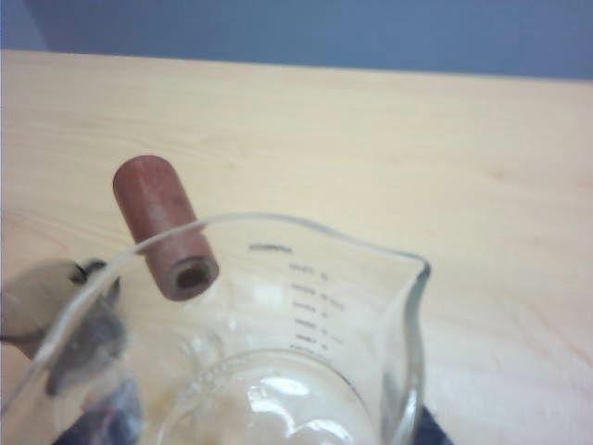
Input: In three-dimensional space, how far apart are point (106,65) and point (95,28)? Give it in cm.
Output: 6.0 centimetres
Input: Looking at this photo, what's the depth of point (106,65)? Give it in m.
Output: 0.679 metres
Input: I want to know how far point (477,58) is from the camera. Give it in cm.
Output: 50.4 centimetres
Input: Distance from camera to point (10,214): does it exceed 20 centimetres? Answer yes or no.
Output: Yes
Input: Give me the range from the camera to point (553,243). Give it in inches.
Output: 13.0 inches
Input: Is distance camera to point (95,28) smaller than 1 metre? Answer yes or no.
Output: Yes
